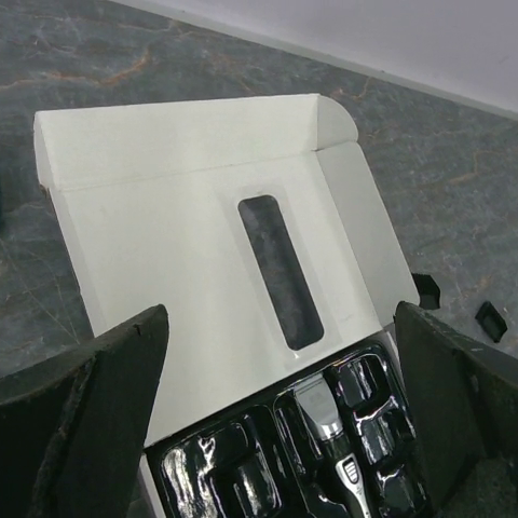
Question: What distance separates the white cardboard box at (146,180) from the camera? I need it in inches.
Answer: 14.3 in

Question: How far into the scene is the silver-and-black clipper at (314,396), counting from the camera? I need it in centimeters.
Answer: 41.2 cm

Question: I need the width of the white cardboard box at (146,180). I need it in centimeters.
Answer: 28.2 cm

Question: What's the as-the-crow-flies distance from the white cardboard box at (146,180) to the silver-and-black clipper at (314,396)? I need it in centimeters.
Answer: 25.4 cm

